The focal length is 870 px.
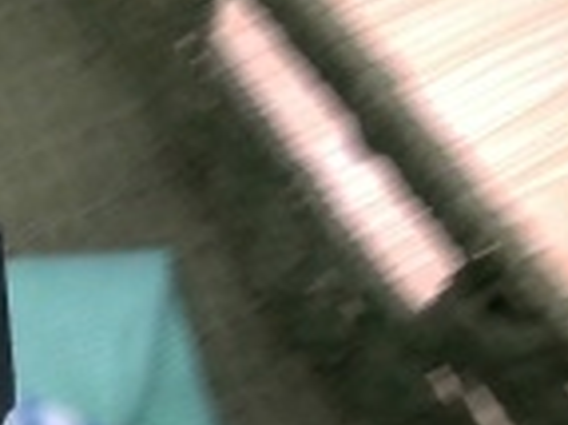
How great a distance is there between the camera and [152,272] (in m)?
0.23

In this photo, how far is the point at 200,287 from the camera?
0.25m

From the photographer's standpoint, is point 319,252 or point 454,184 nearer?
point 454,184

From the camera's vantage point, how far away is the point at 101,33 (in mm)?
267

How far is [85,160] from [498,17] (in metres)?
0.17

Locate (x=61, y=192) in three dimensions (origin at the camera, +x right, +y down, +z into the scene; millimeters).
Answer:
(-66, -6, 255)

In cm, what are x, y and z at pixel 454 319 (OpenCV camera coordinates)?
(3.2, 2.0, 16.1)

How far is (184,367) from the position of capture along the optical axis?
228 mm

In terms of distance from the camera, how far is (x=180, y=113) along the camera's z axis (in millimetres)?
241

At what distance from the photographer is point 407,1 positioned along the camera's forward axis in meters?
0.32

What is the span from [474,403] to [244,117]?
0.08 metres

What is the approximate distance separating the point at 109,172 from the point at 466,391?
0.14m

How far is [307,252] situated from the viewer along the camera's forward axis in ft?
0.68

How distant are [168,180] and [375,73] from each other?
124 millimetres

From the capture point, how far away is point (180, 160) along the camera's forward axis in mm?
260

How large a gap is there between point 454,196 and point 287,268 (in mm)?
85

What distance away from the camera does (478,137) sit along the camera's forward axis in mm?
297

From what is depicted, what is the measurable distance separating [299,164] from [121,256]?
0.197 ft

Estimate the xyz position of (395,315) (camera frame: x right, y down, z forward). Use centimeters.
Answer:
(2.3, 2.2, 18.4)
